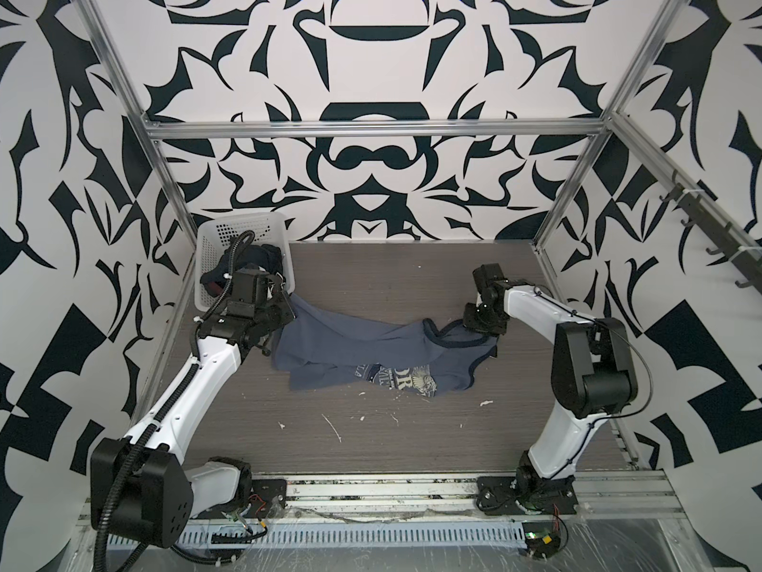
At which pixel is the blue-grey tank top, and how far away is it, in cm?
(315, 346), 90.0 cm
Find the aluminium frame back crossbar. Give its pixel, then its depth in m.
(151, 130), 0.945 m
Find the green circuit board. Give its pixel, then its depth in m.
(543, 538), 0.711 m
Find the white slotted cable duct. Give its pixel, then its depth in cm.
(395, 531), 71.6 cm
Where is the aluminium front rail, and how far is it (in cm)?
(643, 499), 76.6 cm
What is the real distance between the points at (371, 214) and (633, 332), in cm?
77.4
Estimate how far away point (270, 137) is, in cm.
99.2
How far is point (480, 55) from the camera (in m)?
0.838
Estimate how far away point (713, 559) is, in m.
0.689
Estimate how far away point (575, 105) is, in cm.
94.2
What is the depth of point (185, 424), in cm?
45.6
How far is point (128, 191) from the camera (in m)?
0.912
